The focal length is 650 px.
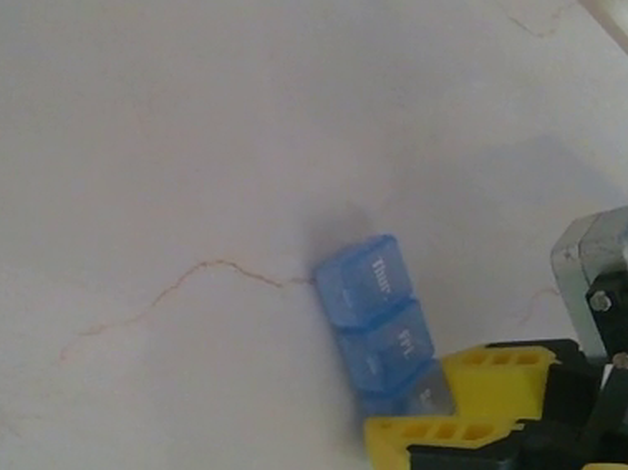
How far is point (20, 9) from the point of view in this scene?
0.200m

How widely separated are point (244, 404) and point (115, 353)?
0.057 m

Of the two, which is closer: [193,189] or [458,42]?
[193,189]

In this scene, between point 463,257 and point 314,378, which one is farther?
point 463,257

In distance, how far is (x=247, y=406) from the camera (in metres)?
0.239

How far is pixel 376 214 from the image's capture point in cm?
30.9

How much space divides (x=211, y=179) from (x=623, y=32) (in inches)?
18.10

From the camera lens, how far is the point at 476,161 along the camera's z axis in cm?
37.6

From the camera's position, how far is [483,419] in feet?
0.793

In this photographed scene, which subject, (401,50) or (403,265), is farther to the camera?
(401,50)

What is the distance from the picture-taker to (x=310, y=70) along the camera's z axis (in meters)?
0.292

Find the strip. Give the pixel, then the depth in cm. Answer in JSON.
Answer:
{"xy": [371, 325], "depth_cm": 26.3}

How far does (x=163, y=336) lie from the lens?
21.8cm

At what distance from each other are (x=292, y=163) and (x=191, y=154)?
0.167ft

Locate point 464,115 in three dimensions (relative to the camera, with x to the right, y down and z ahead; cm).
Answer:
(8.2, -6.6, 37.5)

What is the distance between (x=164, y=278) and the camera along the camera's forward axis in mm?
222

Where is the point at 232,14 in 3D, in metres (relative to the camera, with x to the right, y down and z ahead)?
(-0.033, -0.089, 0.264)

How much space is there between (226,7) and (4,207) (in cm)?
12.7
